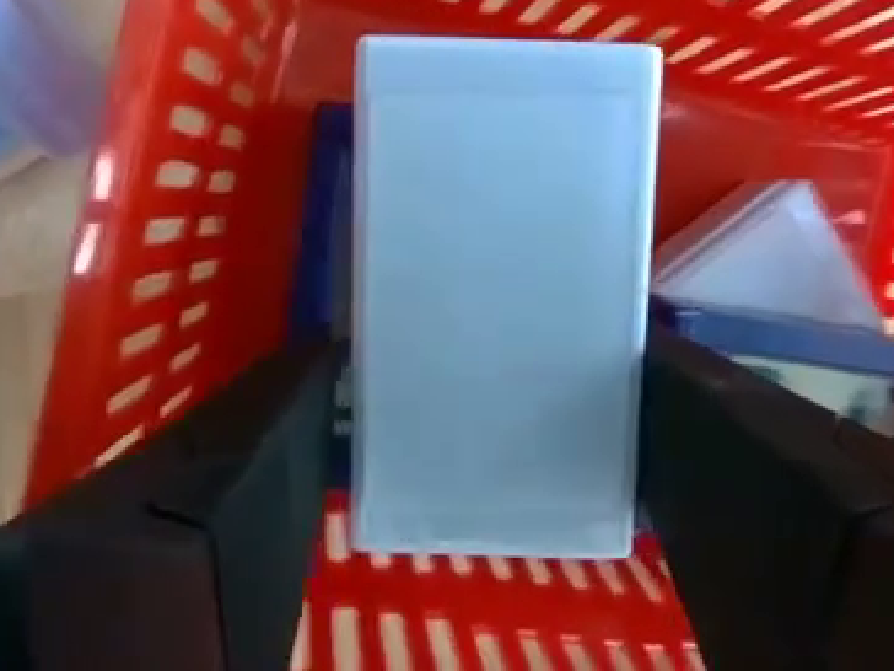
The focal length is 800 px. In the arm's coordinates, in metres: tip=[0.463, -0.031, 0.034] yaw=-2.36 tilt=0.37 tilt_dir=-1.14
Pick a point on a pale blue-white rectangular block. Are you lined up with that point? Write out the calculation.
Pale blue-white rectangular block: at (504, 283)
Spot straight below the gripper: (492, 363)
Offset right in the picture ~ -0.002 m
Offset up in the picture ~ 0.012 m
Picture right, in the arm's axes = (cos(yaw), sin(yaw)) = (cos(-2.36), sin(-2.36)) = (-0.710, -0.704)
Picture up, in the arm's axes = (-sin(yaw), cos(yaw)) = (0.704, -0.710)
Move = offset right * picture right + offset up * picture up = -0.002 * (-0.710, -0.704) + 0.012 * (0.704, -0.710) = (0.010, -0.007) m
New position = tip + move = (0.463, -0.031) + (0.010, -0.007) = (0.473, -0.038) m
Distance to move = sqrt(0.010**2 + (-0.007)**2) = 0.012 m
Lined up (within 0.02 m)? 0.012 < 0.02, so yes
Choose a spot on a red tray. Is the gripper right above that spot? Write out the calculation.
Red tray: at (789, 13)
Spot straight below the gripper: (492, 363)
Offset right in the picture ~ 0.045 m
Offset up in the picture ~ 0.050 m
Picture right, in the arm's axes = (cos(yaw), sin(yaw)) = (cos(-2.36), sin(-2.36)) = (-0.710, -0.704)
Picture up, in the arm's axes = (-sin(yaw), cos(yaw)) = (0.704, -0.710)
Move = offset right * picture right + offset up * picture up = 0.045 * (-0.710, -0.704) + 0.050 * (0.704, -0.710) = (0.003, -0.067) m
New position = tip + move = (0.463, -0.031) + (0.003, -0.067) = (0.466, -0.098) m
Distance to move = sqrt(0.003**2 + (-0.067)**2) = 0.067 m
Lined up (within 0.02 m)? 0.067 >= 0.02, so no
